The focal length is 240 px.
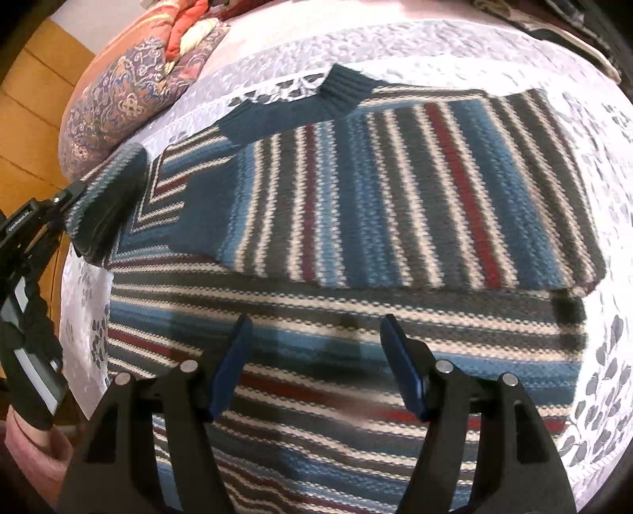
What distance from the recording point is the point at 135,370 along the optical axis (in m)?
0.211

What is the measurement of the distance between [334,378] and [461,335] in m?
0.086

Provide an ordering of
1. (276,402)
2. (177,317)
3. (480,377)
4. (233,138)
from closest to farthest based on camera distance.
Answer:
(480,377) < (276,402) < (177,317) < (233,138)

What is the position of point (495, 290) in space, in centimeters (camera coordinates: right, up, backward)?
(11.2, -1.9, -12.3)

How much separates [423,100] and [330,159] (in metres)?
0.106

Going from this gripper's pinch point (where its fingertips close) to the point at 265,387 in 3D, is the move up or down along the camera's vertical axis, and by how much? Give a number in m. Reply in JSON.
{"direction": "down", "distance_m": 0.058}

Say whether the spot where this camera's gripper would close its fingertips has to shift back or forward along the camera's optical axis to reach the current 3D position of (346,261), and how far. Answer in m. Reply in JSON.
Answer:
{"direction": "forward", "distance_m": 0.026}

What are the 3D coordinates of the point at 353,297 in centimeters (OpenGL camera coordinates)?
(2.4, -2.5, -15.6)

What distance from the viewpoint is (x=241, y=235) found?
19.2cm

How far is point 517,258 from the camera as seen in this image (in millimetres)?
114

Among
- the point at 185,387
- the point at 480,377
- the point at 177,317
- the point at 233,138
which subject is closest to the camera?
the point at 185,387

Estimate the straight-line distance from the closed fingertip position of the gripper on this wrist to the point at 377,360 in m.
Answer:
0.046

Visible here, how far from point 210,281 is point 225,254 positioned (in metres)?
0.030

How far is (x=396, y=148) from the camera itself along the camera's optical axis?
6.43 inches

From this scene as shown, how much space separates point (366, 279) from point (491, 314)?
86 mm

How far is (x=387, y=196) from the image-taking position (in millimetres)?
159

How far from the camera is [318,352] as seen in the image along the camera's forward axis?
0.502 ft

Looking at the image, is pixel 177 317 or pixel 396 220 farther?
pixel 177 317

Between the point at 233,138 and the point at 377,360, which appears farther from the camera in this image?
the point at 233,138

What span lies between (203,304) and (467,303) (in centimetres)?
20.5

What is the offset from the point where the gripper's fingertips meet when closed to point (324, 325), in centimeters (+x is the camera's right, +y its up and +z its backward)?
(0.3, -0.7, -2.8)

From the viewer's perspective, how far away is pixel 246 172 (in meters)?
0.207

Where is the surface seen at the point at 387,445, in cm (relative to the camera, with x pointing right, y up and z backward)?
(4.6, -12.3, -12.1)

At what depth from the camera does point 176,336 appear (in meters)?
0.198

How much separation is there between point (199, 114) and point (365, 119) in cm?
29.1

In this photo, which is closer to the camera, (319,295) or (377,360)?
(377,360)

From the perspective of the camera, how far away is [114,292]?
0.252m
